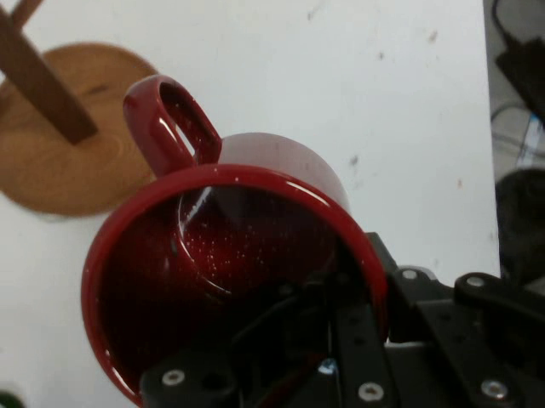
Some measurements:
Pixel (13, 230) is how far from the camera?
about 15.2 inches
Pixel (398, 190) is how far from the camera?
about 15.6 inches
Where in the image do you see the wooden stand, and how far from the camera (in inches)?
(63, 161), 15.6 inches
